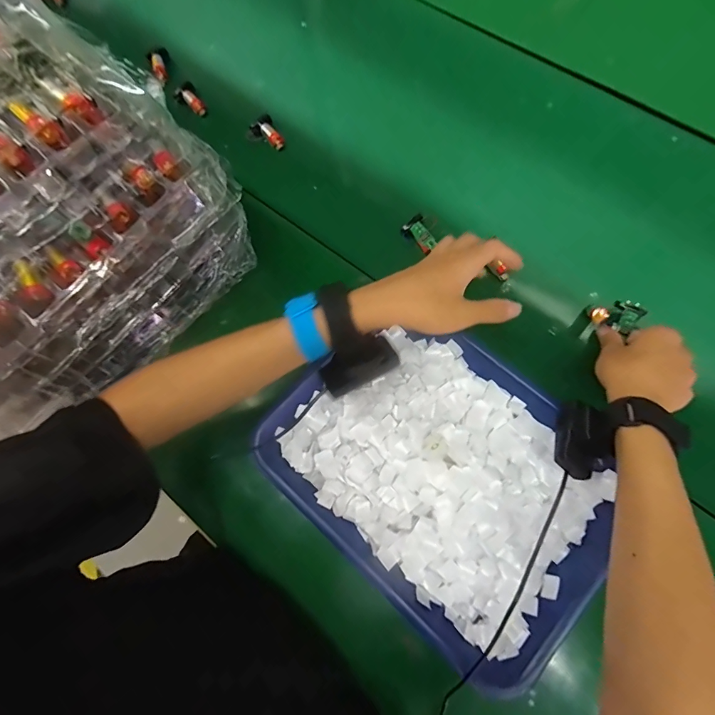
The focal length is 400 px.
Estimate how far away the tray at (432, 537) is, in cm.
41.9
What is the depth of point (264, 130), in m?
0.544
